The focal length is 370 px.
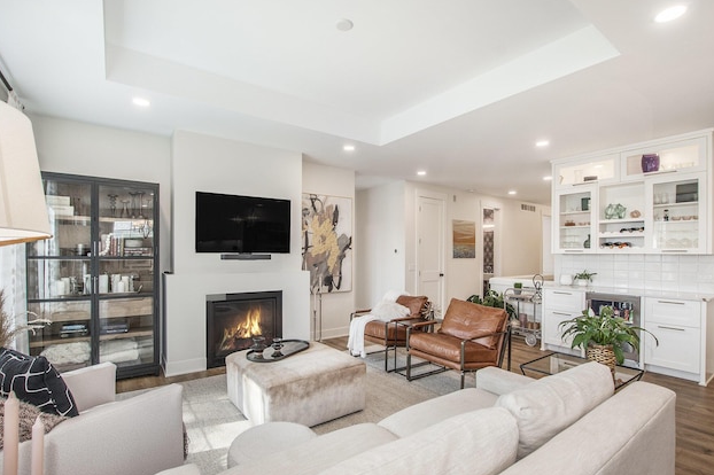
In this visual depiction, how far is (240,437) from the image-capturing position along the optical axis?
5.82ft

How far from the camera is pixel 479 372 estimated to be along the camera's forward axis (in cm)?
241

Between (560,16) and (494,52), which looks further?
(494,52)

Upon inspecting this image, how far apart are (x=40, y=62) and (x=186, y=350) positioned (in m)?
2.84

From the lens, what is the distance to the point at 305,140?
4.30m

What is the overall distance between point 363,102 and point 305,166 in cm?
173

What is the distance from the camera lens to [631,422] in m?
1.31

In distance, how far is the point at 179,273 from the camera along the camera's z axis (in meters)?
3.94

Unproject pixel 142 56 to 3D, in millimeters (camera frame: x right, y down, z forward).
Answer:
(-1749, -1476, 2989)

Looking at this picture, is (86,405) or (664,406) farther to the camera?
(86,405)

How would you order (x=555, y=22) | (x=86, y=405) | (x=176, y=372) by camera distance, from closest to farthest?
(x=86, y=405), (x=555, y=22), (x=176, y=372)

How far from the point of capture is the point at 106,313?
3.63m

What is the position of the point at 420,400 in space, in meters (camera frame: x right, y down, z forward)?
(0.55, 1.41, 3.19)

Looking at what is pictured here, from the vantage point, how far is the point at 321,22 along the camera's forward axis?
2536 mm

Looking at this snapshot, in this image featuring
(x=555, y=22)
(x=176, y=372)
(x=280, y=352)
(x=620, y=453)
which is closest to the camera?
(x=620, y=453)

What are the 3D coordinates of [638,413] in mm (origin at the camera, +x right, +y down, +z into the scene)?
(1043, 653, 1381)

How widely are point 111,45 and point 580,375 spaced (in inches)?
147

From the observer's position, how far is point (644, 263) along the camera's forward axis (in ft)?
15.0

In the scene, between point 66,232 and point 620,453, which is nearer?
point 620,453

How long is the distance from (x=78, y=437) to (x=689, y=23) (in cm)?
364

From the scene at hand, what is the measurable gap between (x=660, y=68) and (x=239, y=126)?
3.58 m

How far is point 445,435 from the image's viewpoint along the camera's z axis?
1.05 m

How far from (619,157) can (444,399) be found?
13.3 feet
